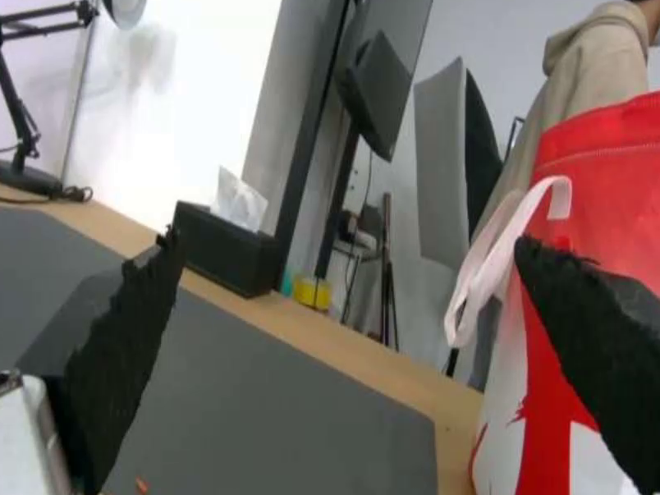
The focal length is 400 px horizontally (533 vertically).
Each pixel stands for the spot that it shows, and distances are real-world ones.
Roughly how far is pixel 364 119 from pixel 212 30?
0.452 metres

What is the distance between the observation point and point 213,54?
1.005 metres

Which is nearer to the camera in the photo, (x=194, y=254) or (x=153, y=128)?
(x=194, y=254)

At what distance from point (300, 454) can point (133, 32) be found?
40.48 inches

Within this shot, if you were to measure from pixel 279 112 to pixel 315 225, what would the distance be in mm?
431

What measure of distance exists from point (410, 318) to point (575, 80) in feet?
7.545

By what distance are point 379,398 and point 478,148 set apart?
1501 millimetres

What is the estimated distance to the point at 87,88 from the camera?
43.41 inches

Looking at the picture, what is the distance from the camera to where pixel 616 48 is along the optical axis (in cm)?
103.3

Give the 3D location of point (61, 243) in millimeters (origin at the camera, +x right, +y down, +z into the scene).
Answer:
(-454, -5, 656)

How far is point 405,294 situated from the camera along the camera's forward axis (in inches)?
127.65

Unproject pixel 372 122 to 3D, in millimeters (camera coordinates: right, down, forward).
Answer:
(124, -277, 1190)

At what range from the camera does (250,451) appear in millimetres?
372

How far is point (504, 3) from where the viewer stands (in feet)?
9.848

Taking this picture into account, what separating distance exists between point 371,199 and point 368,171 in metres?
0.242

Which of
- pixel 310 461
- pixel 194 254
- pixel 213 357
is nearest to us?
pixel 310 461

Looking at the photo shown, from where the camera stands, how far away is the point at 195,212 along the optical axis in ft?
2.662

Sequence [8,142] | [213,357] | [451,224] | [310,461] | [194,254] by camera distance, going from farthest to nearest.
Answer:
1. [451,224]
2. [8,142]
3. [194,254]
4. [213,357]
5. [310,461]

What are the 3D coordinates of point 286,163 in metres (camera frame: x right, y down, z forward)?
(-0.132, -0.189, 1.207)

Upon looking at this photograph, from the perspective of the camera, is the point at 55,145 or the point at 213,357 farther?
the point at 55,145

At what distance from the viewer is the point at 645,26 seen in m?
1.072

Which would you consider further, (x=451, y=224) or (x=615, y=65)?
(x=451, y=224)

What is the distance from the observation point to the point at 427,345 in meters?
3.199
